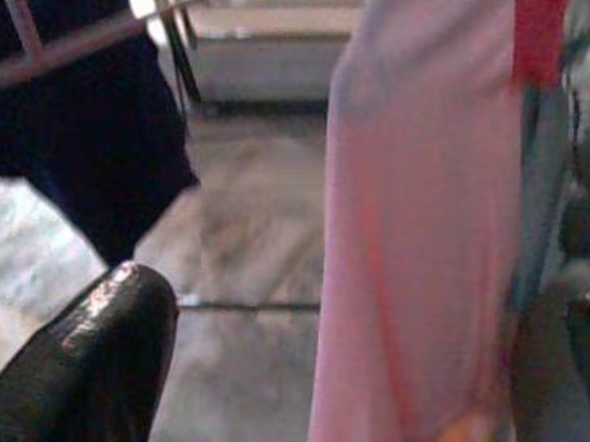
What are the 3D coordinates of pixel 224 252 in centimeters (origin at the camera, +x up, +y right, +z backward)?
(-6.5, -14.2, -126.3)

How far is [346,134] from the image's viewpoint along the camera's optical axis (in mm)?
341

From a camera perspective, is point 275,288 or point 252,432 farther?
point 275,288

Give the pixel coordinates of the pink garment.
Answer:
(423, 241)

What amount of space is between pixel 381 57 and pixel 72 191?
1.190ft

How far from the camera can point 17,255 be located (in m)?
1.299

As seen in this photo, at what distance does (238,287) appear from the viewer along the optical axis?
3.852ft

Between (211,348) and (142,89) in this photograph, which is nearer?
(142,89)

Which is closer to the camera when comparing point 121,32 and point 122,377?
point 122,377

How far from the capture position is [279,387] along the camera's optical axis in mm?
972

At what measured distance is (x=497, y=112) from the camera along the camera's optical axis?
423mm

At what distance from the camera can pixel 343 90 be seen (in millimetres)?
332

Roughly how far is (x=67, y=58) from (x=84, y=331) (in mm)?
335

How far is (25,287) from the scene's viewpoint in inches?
47.73

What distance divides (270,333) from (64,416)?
1021mm

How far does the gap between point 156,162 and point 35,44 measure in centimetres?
29.3

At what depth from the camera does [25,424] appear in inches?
2.41

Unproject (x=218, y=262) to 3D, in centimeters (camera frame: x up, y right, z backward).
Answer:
(-8.5, -15.1, -123.7)
